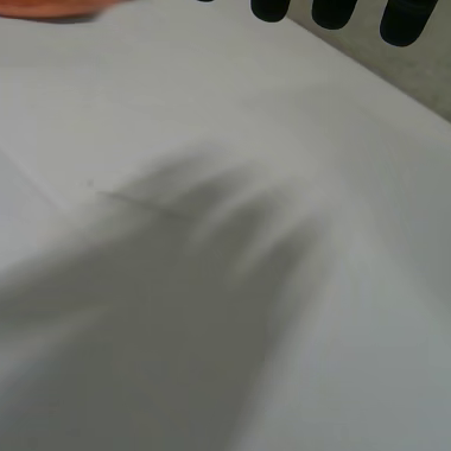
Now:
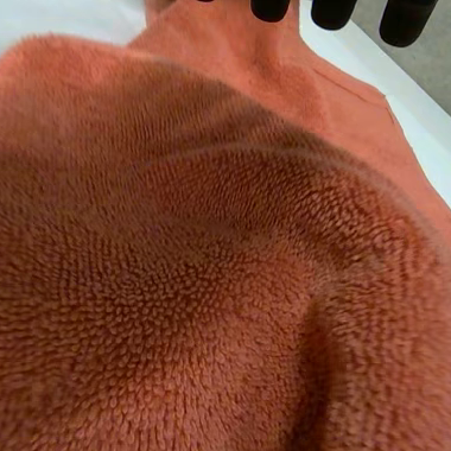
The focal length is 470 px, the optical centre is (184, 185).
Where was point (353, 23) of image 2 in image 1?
out of view
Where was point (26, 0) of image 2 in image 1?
out of view
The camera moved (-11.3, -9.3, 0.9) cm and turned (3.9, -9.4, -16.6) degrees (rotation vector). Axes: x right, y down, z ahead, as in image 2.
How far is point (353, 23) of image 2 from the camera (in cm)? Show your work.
In image 1: out of view, so can't triangulate
Estimated depth: about 76.7 cm
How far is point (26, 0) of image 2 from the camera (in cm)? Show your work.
In image 1: out of view, so can't triangulate
Estimated depth: about 29.8 cm
